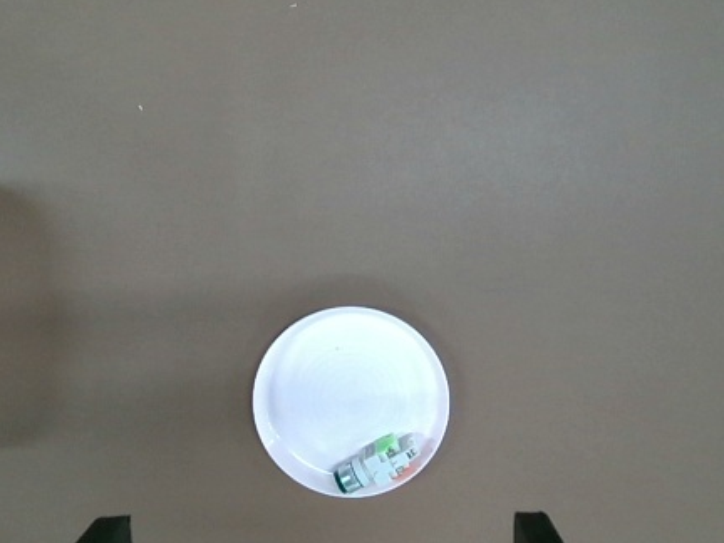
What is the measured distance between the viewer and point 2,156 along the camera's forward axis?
1.998 ft

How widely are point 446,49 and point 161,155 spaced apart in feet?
0.915

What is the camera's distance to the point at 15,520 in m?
0.642

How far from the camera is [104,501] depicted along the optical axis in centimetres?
63.8

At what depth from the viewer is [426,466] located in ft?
2.059

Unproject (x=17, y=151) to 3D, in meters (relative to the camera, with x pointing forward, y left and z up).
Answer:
(0.608, 0.322, 0.112)

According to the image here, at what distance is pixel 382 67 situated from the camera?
594mm

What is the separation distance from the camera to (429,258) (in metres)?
0.609

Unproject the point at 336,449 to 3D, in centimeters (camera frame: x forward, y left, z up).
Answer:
(62.3, 2.5, -17.3)

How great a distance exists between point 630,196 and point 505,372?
201 mm

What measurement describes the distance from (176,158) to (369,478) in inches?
13.64

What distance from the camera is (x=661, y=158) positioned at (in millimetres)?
596

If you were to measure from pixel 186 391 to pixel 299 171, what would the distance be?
237mm

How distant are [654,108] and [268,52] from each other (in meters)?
0.355

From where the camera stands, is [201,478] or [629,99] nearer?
[629,99]

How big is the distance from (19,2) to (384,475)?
547 millimetres

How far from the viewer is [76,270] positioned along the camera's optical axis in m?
0.618

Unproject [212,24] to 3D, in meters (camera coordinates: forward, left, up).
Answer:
(0.594, 0.136, 0.224)

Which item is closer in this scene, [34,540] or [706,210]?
[706,210]

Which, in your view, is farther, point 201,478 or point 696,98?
point 201,478

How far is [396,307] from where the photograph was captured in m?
0.614
